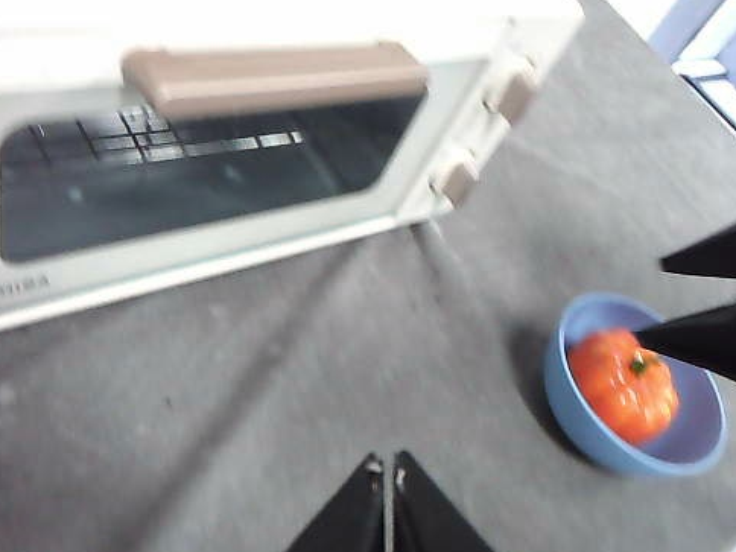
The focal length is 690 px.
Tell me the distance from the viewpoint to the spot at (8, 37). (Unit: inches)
8.8 inches
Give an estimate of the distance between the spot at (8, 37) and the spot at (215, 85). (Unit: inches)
2.6 inches
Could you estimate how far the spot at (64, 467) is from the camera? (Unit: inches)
13.5 inches
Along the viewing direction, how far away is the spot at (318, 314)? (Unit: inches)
18.1 inches
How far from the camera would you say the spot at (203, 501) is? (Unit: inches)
14.0 inches
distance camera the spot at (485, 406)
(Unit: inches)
18.5 inches
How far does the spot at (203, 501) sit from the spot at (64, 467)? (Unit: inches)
2.7 inches
